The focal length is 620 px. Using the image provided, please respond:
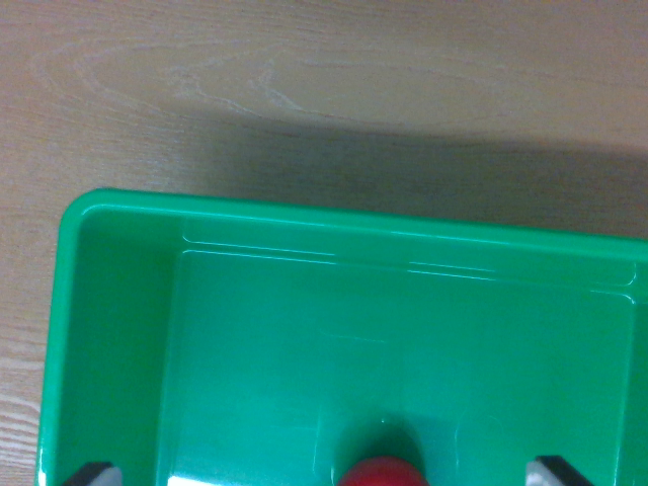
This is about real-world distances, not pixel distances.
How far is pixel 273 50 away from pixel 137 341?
23.5 cm

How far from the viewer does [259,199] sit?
46.9cm

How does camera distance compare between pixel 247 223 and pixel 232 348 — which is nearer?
pixel 247 223

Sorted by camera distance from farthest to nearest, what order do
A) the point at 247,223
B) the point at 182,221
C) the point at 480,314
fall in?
the point at 480,314, the point at 182,221, the point at 247,223

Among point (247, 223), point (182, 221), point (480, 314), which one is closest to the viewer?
point (247, 223)

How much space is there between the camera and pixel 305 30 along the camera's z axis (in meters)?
0.465

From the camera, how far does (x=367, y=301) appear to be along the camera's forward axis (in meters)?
0.462

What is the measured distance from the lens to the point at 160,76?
1.544ft

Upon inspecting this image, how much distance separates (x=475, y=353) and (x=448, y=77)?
206mm

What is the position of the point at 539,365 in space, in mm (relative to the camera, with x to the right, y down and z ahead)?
(155, 85, 458)

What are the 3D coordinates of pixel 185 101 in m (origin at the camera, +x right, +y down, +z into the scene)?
(-0.108, -0.112, 0.470)

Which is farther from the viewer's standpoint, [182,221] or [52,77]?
[52,77]

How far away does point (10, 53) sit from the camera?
47.5 cm

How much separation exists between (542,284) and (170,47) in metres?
0.328

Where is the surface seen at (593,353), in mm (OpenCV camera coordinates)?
(194, 76, 456)

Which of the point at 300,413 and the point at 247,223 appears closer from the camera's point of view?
the point at 247,223

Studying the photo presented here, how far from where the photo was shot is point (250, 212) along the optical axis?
1.122 ft

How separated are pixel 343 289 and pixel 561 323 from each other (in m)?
0.161

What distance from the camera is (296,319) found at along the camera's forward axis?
0.465 metres

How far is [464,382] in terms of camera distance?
461 millimetres

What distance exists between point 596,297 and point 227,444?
0.967 feet

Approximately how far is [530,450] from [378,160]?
0.242 m

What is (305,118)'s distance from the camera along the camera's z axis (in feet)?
1.530
